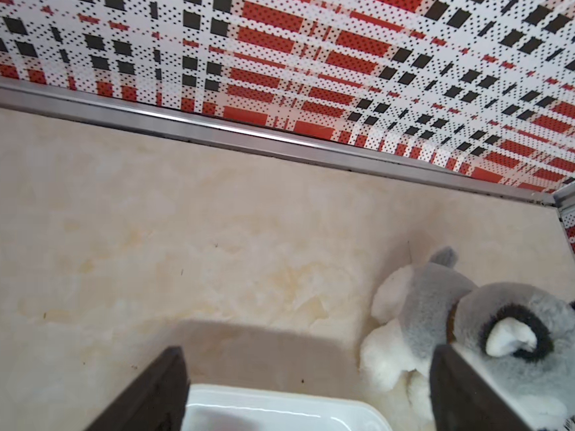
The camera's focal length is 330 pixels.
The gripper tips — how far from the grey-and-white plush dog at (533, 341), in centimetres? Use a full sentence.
From the end effector fingertips to the grey-and-white plush dog it is 23.0 cm.
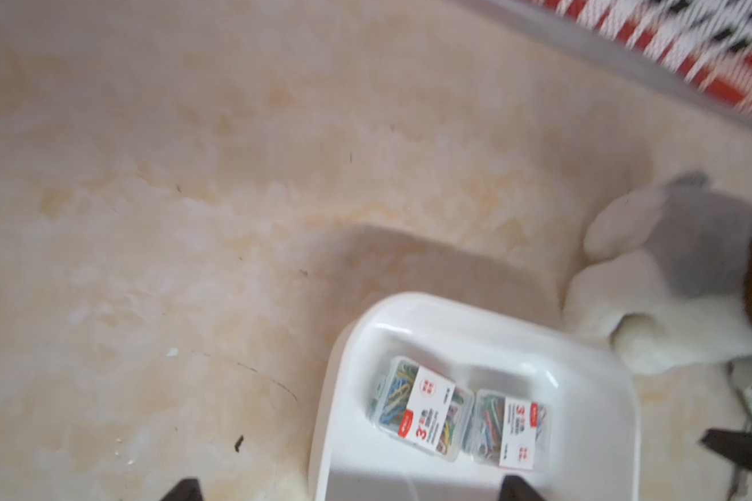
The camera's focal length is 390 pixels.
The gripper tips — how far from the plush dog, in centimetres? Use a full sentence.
From the end effector fingertips to the plush dog it is 32.8 cm.
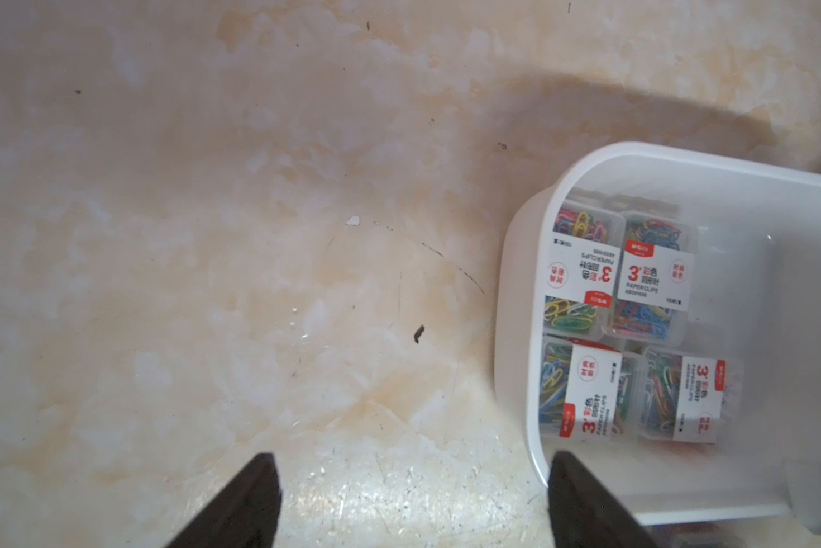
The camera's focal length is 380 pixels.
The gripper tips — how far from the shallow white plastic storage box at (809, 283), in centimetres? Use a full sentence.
From the end effector fingertips to the shallow white plastic storage box it is 32.9 cm.
